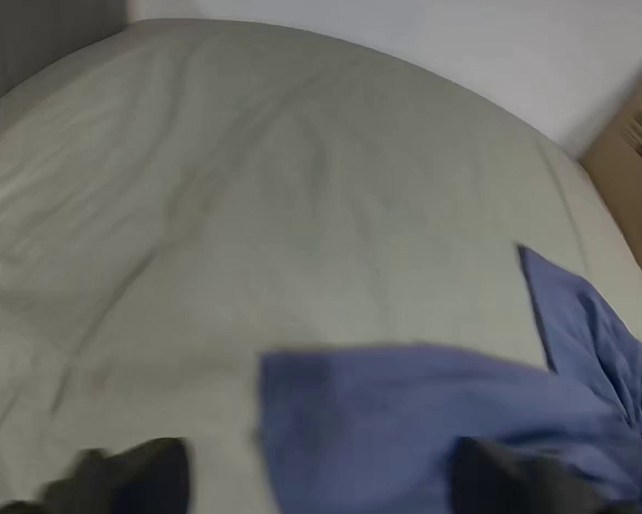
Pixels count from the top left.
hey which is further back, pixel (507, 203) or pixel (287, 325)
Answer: Pixel (507, 203)
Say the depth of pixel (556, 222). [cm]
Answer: Around 41.7 centimeters
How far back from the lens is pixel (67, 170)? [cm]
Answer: Around 24.0 centimeters
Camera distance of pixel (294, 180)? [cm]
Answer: Around 29.0 centimeters
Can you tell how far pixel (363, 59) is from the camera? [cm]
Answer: Around 63.9 centimeters
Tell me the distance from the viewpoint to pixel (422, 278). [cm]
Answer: Around 25.5 centimeters
